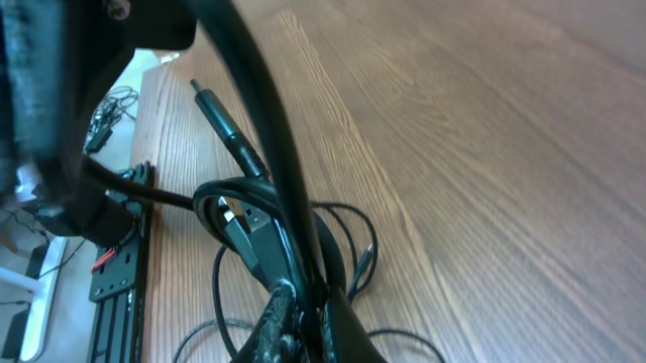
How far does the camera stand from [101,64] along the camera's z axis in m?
0.085

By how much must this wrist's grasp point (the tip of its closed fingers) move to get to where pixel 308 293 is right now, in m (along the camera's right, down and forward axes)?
(-0.003, -0.005, -0.009)

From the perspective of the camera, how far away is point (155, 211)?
53.5 centimetres

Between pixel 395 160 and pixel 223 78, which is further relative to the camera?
pixel 223 78

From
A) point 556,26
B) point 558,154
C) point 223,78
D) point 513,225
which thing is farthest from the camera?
point 223,78

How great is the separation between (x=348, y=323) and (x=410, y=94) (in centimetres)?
51.8

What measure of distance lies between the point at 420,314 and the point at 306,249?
0.974ft

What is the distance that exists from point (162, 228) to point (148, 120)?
316mm

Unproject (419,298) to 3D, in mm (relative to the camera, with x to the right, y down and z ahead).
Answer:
(105, 127, 346)

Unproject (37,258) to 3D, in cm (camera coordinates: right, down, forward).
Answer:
(-137.9, 38.7, 158.6)

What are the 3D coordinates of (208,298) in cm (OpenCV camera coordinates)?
(-14.1, 15.1, 41.4)

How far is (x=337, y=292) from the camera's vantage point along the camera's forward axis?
86mm

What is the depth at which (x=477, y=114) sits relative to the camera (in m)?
0.475

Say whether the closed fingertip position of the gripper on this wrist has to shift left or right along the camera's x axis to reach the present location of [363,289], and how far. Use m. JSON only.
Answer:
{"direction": "right", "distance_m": 0.049}

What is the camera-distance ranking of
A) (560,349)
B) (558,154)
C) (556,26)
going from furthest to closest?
(556,26) → (558,154) → (560,349)

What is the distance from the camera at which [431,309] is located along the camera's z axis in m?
0.337

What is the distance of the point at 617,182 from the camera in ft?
1.194

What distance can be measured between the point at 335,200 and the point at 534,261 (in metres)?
0.238

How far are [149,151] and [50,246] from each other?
1.457 m

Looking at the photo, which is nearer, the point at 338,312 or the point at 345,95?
the point at 338,312

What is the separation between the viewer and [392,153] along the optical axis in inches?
18.68

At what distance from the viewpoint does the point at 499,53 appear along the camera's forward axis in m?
0.541

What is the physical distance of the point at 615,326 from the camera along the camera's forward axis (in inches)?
11.40

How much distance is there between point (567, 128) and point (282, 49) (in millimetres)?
565

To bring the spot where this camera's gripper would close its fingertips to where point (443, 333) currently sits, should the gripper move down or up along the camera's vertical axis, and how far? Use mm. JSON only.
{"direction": "down", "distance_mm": 117}

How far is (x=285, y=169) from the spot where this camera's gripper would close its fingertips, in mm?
42
